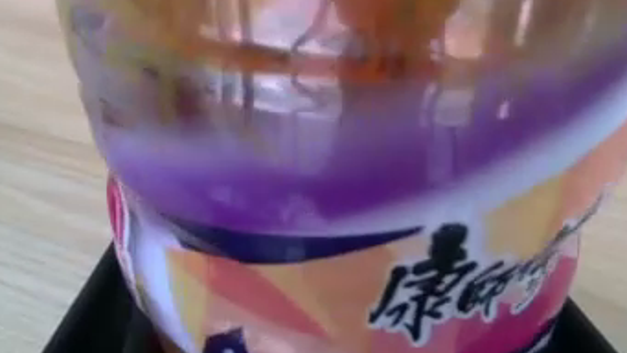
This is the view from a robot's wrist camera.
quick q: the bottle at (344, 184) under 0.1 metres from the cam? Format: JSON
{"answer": true}

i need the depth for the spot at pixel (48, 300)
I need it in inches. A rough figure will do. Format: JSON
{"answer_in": 9}

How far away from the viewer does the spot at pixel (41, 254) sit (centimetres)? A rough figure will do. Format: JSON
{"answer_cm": 24}

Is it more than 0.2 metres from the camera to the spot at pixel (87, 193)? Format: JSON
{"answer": true}

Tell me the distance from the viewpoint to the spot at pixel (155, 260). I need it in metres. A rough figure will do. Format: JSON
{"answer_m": 0.07}

